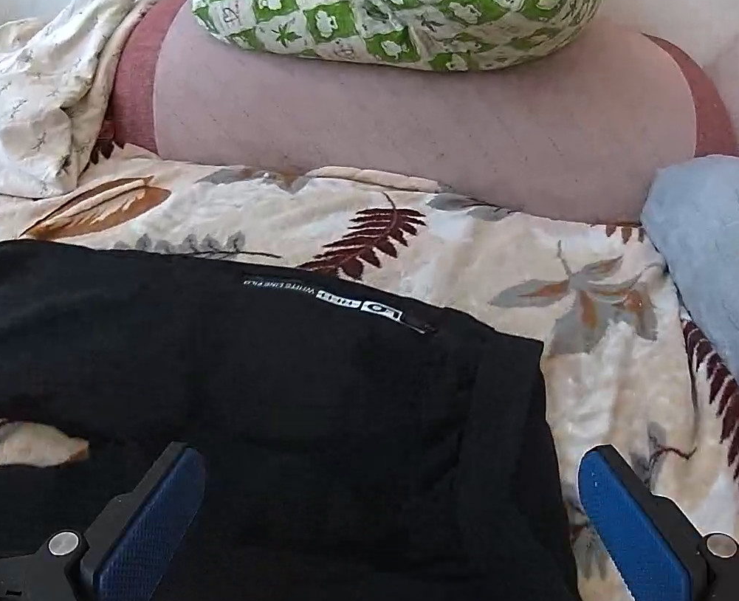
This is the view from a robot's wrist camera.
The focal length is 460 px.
Locate the pants with one point. Answer: 286,396
At which pixel can you see a pink padded headboard, and how far away, in cm? Answer: 419,131, 43.8 cm
